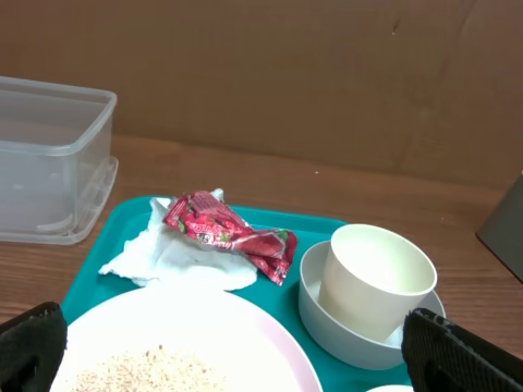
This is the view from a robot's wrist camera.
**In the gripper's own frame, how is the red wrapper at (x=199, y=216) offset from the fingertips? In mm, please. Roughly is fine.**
34 mm left / 90 mm down / 219 mm forward

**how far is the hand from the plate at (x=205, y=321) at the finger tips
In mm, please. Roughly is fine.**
201 mm

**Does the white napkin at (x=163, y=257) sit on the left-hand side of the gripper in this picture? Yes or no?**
yes

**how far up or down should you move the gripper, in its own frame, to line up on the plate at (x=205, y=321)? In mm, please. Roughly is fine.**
142 mm down

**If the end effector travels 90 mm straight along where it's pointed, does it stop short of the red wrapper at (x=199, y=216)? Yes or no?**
yes

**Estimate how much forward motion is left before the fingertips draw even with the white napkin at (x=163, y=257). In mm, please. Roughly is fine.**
204 mm

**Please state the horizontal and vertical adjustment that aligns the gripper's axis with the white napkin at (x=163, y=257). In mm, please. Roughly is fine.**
68 mm left / 126 mm down

